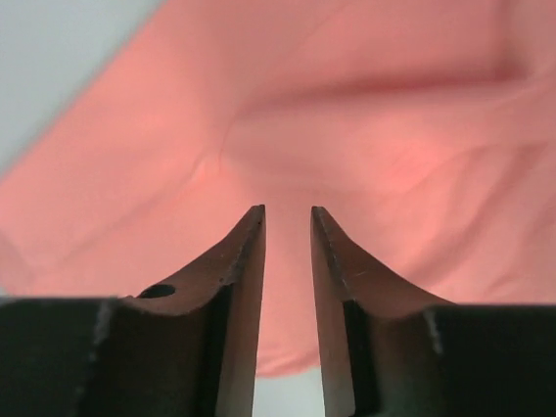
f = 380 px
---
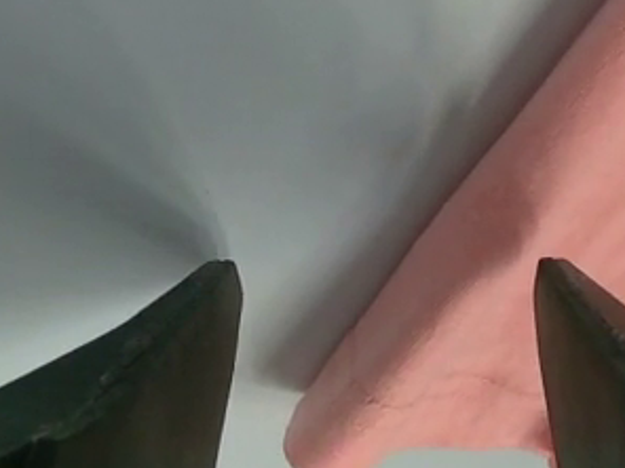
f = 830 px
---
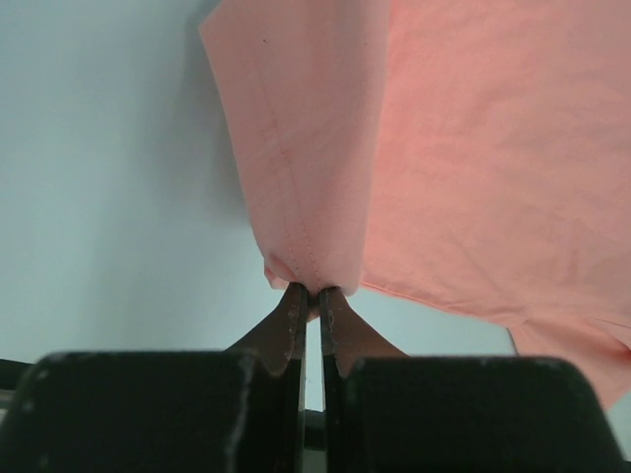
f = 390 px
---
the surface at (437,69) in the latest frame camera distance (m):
0.26
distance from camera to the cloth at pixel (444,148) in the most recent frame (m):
0.28
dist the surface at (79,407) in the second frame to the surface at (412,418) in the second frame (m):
0.11
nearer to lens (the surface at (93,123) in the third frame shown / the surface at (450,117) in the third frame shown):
surface at (93,123) in the third frame shown
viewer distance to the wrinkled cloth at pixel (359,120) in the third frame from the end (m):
0.25
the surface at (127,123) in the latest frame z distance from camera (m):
0.24
